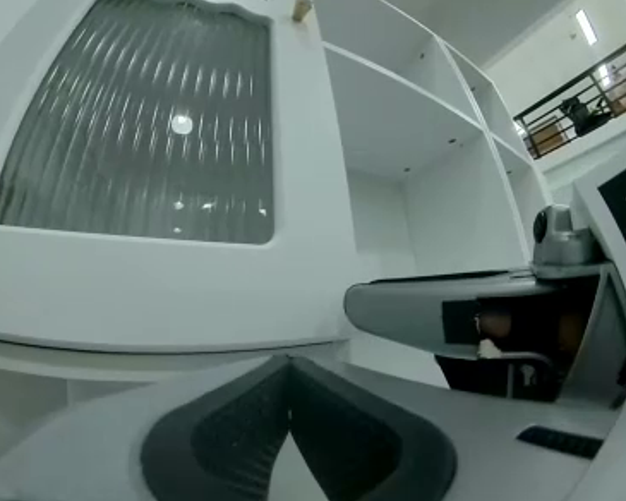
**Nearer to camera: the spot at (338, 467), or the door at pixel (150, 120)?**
the spot at (338, 467)

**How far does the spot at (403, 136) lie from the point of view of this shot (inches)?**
about 17.8in

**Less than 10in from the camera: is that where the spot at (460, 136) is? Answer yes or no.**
no

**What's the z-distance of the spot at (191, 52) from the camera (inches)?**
about 6.5in

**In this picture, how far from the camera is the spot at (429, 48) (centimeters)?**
about 52.5cm

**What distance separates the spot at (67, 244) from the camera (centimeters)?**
about 10.0cm

